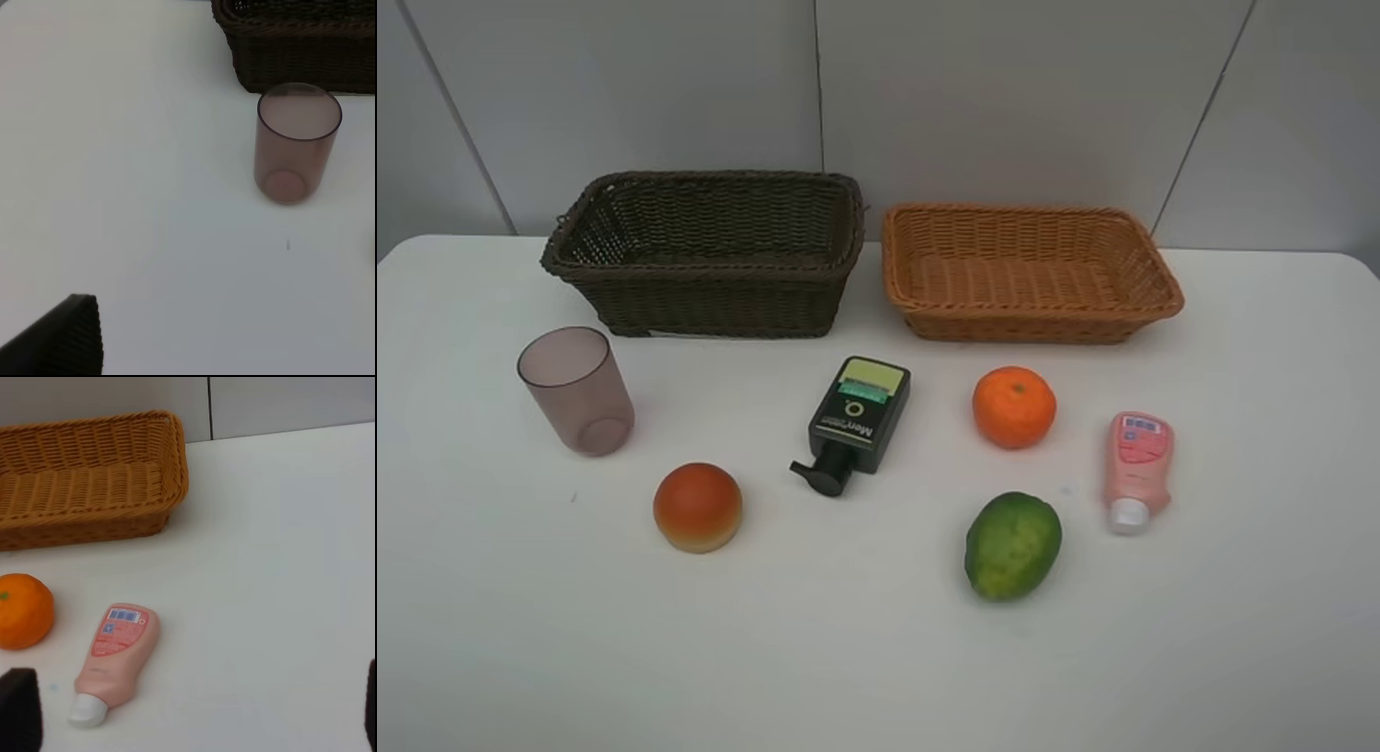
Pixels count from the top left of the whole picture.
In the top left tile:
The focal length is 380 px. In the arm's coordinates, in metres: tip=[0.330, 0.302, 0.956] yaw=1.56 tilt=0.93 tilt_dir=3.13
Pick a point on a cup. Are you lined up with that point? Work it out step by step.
Cup: pixel (297, 143)
Spot straight below the gripper: (232, 372)
Offset right in the image ≈ 0.049 m
Offset up in the image ≈ 0.162 m
Image right, in the arm's axes = (cos(yaw), sin(yaw)) = (cos(1.56), sin(1.56)) = (0.011, 1.000)
Image up, in the arm's axes = (-sin(yaw), cos(yaw)) = (-1.000, 0.011)
Move = offset right × image right + offset up × image up = 0.049 × (0.011, 1.000) + 0.162 × (-1.000, 0.011) = (-0.161, 0.051) m
New position = tip + move = (0.330, 0.302) + (-0.161, 0.051) = (0.169, 0.353) m
Length of the move = √((-0.161)² + 0.051²) = 0.169 m
Lined up (within 0.02 m)? 0.169 ≥ 0.02, so no
